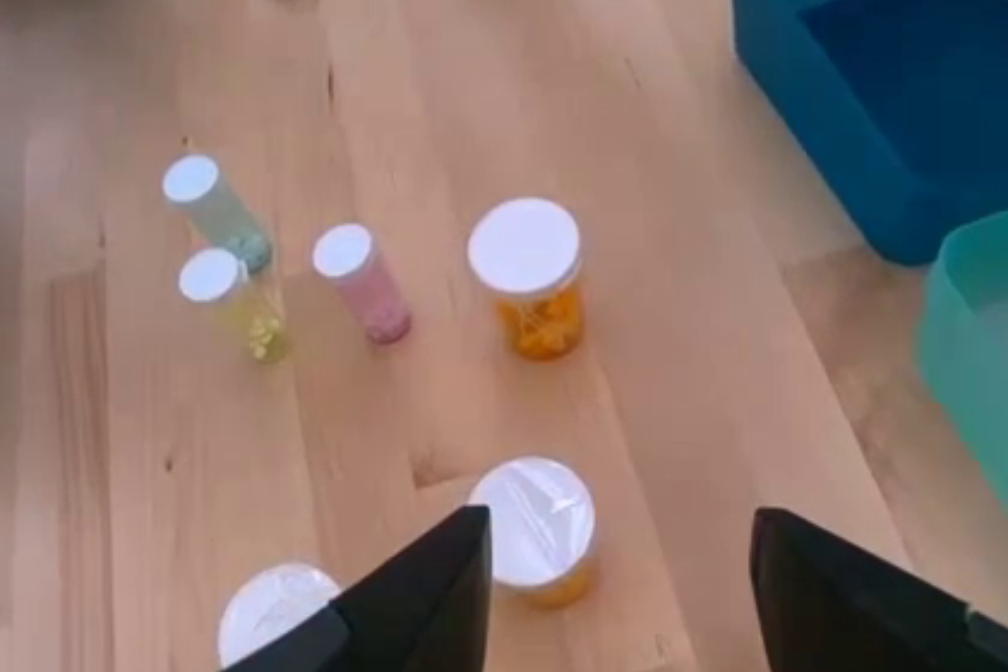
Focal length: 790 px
Prompt: Which way would a fan aimed from the white cap seen at (x=522, y=248) at the bottle seen at (x=346, y=258) push the air, right or left as seen by the camera?
Response: Left

Prompt: The bottle seen at (x=346, y=258) never gets reached by a sideways scan starting at the image centre if the scan goes which way, left or right?
Response: Right

